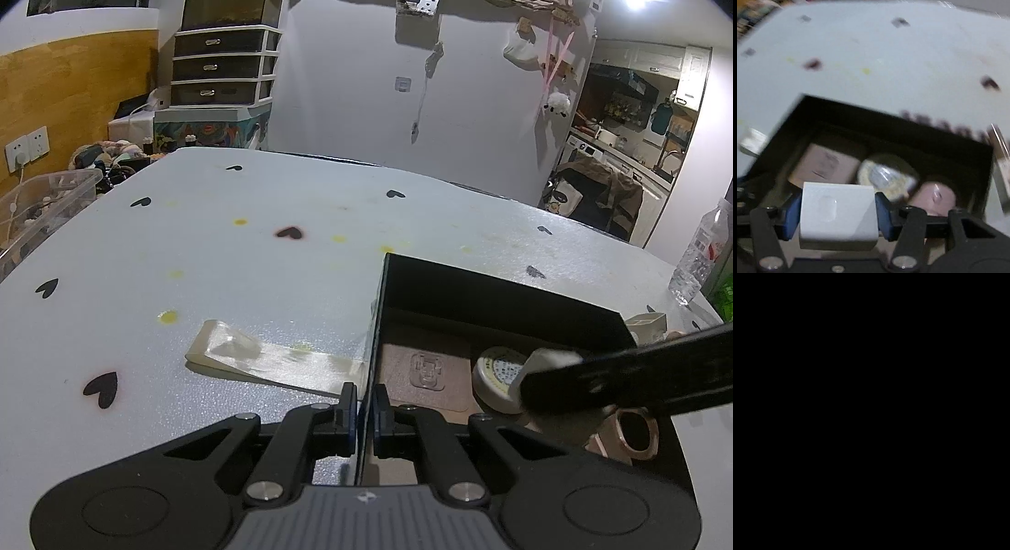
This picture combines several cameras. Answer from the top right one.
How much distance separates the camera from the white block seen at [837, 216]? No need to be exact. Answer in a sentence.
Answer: The z-distance from the camera to the white block seen at [837, 216] is 11 centimetres.
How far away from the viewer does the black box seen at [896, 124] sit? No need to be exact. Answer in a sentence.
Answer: The camera is separated from the black box seen at [896, 124] by 21 centimetres.
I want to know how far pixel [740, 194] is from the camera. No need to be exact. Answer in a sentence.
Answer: Relative to the camera, pixel [740, 194] sits at a depth of 16 centimetres.
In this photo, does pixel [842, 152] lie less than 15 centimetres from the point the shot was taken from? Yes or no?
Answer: No
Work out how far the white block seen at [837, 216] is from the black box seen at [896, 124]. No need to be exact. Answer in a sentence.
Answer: A straight line from the white block seen at [837, 216] to the black box seen at [896, 124] would be 11 centimetres long.
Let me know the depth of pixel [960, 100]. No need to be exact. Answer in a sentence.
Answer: The estimated depth of pixel [960, 100] from the camera is 28 centimetres.
